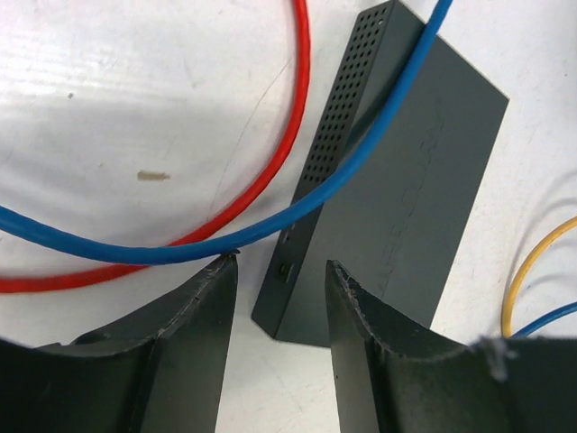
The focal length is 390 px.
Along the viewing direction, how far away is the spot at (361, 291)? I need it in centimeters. 10.6 cm
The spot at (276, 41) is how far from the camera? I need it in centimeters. 17.1 cm
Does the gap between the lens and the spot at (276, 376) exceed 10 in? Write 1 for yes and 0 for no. 0
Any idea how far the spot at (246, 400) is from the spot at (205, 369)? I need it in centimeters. 11.0 cm
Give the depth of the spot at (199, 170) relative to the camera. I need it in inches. 6.5 in
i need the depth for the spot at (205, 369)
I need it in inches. 3.9 in
